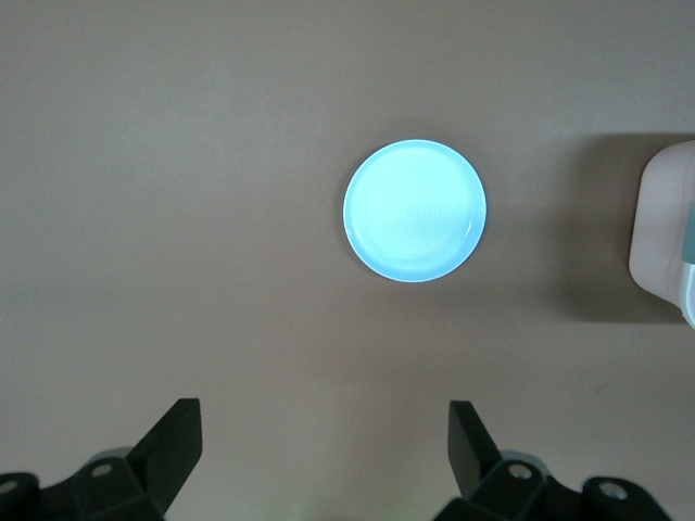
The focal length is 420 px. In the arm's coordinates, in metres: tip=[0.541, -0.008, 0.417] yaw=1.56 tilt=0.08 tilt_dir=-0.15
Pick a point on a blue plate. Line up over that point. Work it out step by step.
Blue plate: pixel (414, 211)
Where the gripper would land: (346, 258)
Offset right in the image ≈ 0.091 m
Offset up in the image ≈ 0.064 m
Image right, in the arm's axes = (cos(yaw), sin(yaw)) = (cos(1.56), sin(1.56)) = (0.011, 1.000)
Image up, in the arm's axes = (-sin(yaw), cos(yaw)) = (-1.000, 0.011)
Move = offset right × image right + offset up × image up = 0.091 × (0.011, 1.000) + 0.064 × (-1.000, 0.011) = (-0.063, 0.092) m
Target = tip + move = (0.541, -0.008) + (-0.063, 0.092) = (0.478, 0.084) m
Distance to move = √((-0.063)² + 0.092²) = 0.112 m
Lined up before moving (within 0.02 m)? 0.112 ≥ 0.02, so no
